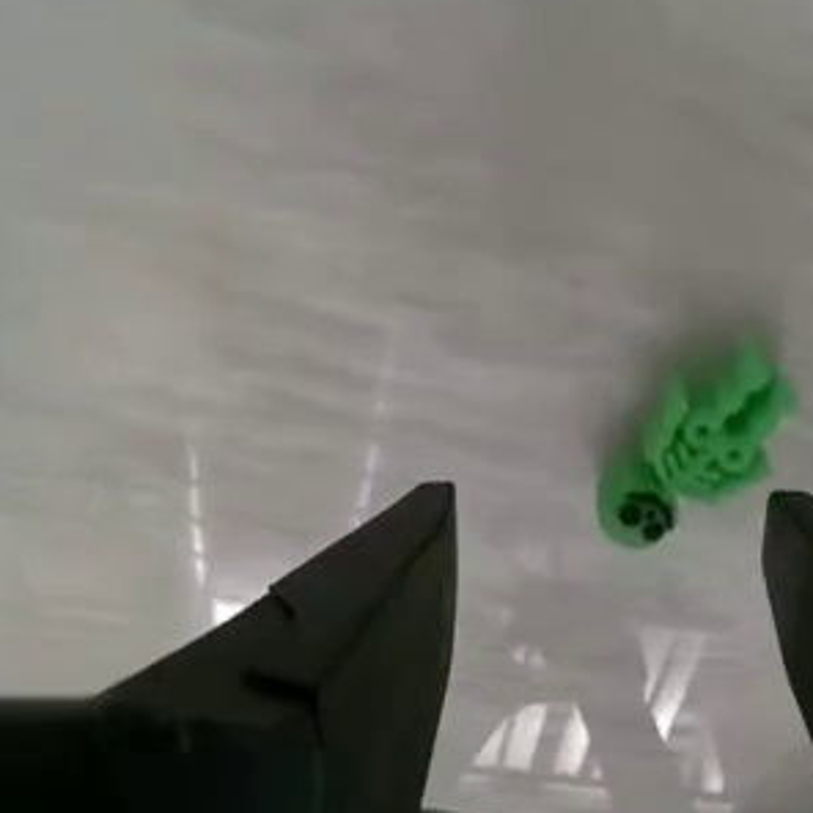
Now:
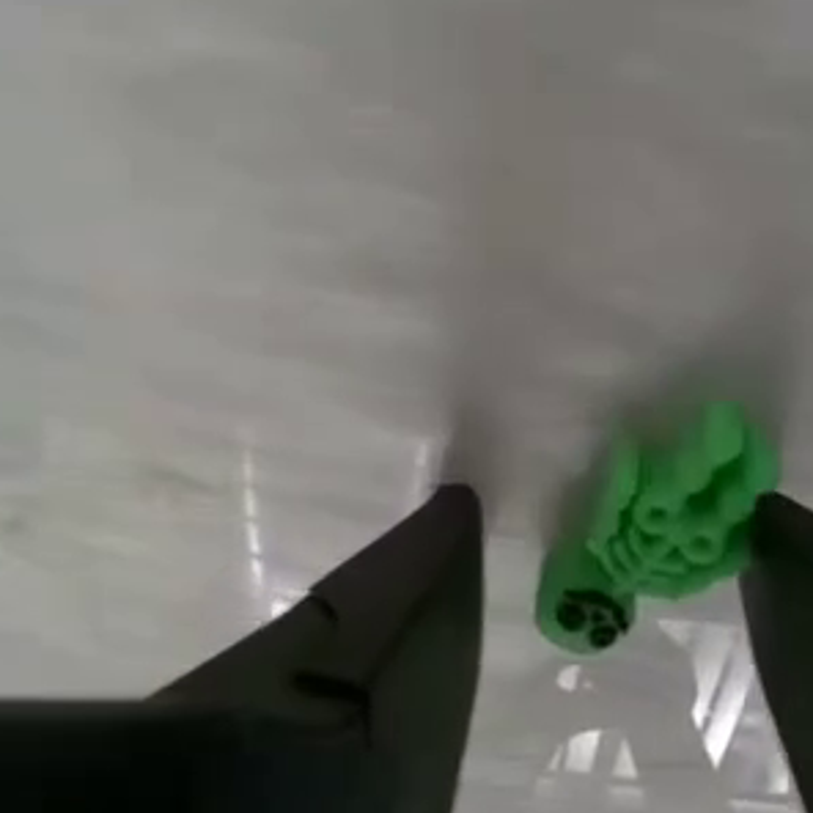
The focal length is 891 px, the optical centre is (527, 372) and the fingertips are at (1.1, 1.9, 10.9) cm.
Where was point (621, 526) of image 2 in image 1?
[674, 439]
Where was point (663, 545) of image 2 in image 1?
[705, 457]
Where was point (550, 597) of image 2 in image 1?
[612, 500]
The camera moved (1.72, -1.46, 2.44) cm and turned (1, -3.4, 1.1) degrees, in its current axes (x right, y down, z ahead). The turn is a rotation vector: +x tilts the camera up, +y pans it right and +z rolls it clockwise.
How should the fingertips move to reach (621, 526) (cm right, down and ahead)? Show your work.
In image 1: (674, 439)
Lens distortion: small
Corrected for the turn = (674, 439) rotated by (-1, 3.4, -1.1) degrees = (731, 452)
Disparity in x = 731 - 621 = 110 px
Pixels from centre = 731 - 527 = 204 px
Depth = (focal length * move right - pixels from centre * move ahead) / disparity = (891 * 1.72 - 204 * 2.44) / 110 = (1532.52 - 497.76) / 110 = 1034.76 / 110 = 9.4 cm
Right of the camera = (x - centre x) * depth / focal length = (621 - 527) * 9.4 / 891 = 1.0 cm
Down from the camera = (y - centre y) * depth / focal length = (526 - 372) * 9.4 / 891 = 1.6 cm
Offset = (right, down, depth) - fingertips = (1.0, 1.6, 9.4) - (1.1, 1.9, 10.9) = (-0.1, -0.3, -1.5) cm
Would closing now pinch that exact spot? yes
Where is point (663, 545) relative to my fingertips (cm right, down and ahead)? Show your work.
In image 1: (705, 457)
Lens distortion: small
Corrected for the turn = (705, 457) rotated by (-1, 3.4, -1.1) degrees = (763, 470)
Disparity in x = 763 - 663 = 100 px
Pixels from centre = 763 - 527 = 236 px
Depth = (focal length * move right - pixels from centre * move ahead) / disparity = (891 * 1.72 - 236 * 2.44) / 100 = (1532.52 - 575.84) / 100 = 956.68 / 100 = 9.6 cm
Right of the camera = (x - centre x) * depth / focal length = (663 - 527) * 9.6 / 891 = 1.5 cm
Down from the camera = (y - centre y) * depth / focal length = (545 - 372) * 9.6 / 891 = 1.9 cm
Offset = (right, down, depth) - fingertips = (1.5, 1.9, 9.6) - (1.1, 1.9, 10.9) = (0.4, 0.0, -1.3) cm
Would closing now pinch that exact spot? yes
